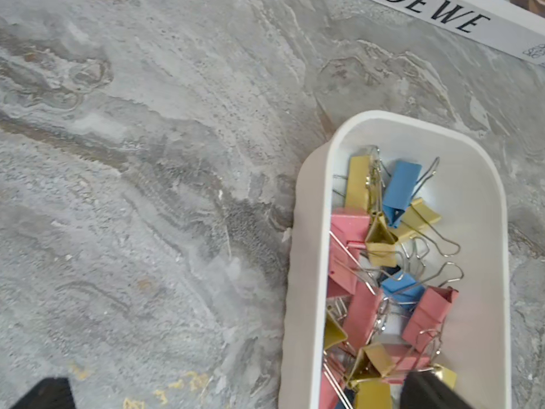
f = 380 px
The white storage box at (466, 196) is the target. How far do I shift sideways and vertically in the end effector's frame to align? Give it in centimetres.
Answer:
Right: 18.5 centimetres, down: 6.6 centimetres
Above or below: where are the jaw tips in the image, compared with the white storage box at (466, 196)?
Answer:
Below
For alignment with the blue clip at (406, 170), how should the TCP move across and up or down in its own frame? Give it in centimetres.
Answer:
Right: 13.9 centimetres, down: 5.2 centimetres
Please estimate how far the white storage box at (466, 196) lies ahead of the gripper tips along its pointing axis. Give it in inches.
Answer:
7.9 inches
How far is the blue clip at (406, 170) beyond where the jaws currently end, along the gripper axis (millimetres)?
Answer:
217 millimetres
